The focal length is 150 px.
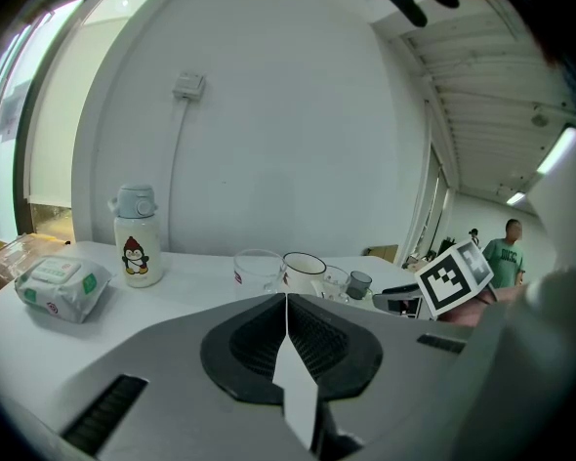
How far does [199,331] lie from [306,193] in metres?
0.572

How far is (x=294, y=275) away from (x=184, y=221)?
0.408 metres

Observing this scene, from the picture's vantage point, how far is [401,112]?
74.8 cm

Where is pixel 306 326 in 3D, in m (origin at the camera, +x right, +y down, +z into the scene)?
(0.012, 0.061, 0.084)

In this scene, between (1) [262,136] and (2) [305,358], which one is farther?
(1) [262,136]

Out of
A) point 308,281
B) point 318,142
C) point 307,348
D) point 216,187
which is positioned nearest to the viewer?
point 307,348

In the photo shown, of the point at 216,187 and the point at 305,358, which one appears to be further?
the point at 216,187

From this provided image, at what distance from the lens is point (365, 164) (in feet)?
2.273

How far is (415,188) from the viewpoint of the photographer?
1.116m

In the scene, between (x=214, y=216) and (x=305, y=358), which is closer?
(x=305, y=358)

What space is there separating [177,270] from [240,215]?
0.273m

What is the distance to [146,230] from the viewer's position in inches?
7.38

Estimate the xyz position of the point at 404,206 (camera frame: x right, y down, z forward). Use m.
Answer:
(0.998, -0.196, 1.068)

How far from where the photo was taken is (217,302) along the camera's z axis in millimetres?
233

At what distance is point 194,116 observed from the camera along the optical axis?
32.7 cm

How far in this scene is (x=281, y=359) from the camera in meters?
0.163

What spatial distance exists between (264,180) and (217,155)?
175 millimetres

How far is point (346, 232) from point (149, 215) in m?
0.792

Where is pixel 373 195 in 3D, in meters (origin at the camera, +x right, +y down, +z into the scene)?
(0.508, -0.202, 0.794)

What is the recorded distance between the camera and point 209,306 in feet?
0.716

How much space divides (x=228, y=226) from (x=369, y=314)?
1.592 feet

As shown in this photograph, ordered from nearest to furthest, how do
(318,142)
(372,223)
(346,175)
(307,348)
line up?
(307,348) → (318,142) → (346,175) → (372,223)

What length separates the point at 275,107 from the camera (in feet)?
1.380
